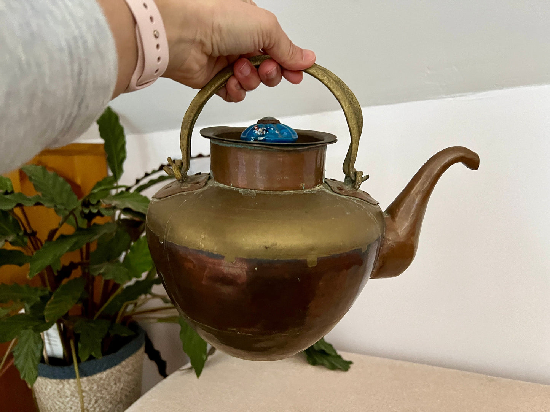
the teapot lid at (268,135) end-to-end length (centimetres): 10.4
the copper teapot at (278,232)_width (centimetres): 23.8
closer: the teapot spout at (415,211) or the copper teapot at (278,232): copper teapot
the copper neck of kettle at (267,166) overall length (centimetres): 8.3
